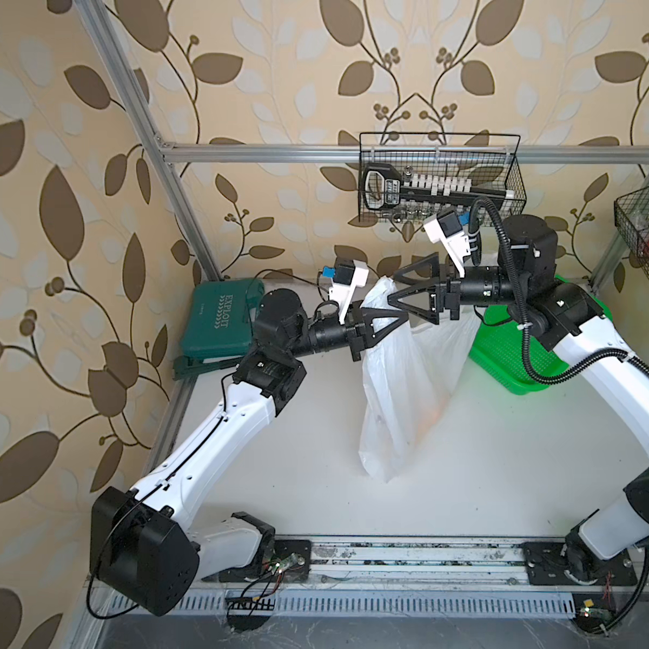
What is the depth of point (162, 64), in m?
0.820
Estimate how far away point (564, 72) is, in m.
0.824
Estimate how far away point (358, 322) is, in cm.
57.8
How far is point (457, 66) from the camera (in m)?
0.816
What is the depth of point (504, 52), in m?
0.790
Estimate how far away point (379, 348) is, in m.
0.647
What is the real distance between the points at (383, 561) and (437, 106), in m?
0.947
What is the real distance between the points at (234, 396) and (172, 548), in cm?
18.0
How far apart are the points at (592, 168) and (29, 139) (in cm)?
112.7
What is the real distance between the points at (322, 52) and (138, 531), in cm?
85.2
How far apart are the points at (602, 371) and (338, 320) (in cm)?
35.1
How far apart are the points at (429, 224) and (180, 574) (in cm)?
50.4
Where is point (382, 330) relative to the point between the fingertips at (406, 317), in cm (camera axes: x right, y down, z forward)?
-3.9, 2.0, 0.2
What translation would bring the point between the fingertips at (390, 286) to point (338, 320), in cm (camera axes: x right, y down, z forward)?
-7.7, 5.3, -1.7
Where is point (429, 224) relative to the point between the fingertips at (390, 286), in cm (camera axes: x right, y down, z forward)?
5.0, -7.8, -6.8
